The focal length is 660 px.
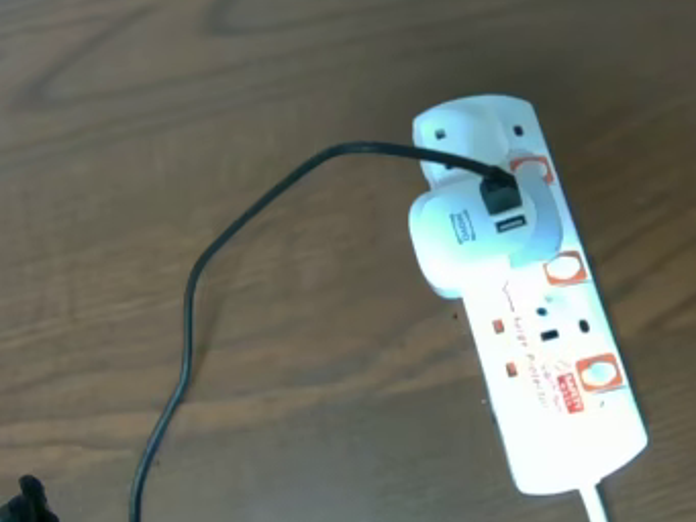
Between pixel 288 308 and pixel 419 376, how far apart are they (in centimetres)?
8.3

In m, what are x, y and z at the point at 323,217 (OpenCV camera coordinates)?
(-0.014, -0.025, 0.385)

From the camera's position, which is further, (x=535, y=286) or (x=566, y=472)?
(x=535, y=286)

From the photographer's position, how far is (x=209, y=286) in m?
0.387

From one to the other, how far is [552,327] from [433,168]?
0.101m

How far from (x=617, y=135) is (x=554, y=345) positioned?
13.1cm

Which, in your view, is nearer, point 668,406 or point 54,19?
point 668,406

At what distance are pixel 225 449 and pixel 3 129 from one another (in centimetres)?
26.3

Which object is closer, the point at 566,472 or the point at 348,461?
the point at 566,472

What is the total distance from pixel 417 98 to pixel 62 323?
25.0cm

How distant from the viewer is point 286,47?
420 millimetres

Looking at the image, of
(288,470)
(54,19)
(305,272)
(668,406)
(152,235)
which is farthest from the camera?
(54,19)

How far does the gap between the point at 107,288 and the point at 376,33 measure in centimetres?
22.5

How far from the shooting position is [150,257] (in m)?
0.399

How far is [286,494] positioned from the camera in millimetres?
346

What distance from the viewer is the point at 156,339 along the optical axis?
384mm

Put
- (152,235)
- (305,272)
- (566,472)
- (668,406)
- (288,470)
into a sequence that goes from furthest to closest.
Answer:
(152,235) → (305,272) → (288,470) → (668,406) → (566,472)

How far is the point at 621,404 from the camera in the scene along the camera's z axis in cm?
30.5

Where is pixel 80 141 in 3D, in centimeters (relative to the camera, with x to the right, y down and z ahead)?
(-17.0, -7.6, 43.1)

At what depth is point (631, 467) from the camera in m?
0.317

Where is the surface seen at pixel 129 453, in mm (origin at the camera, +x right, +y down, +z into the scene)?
(-122, 108, 369)

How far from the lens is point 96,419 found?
378 millimetres

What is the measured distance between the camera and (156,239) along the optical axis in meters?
0.402
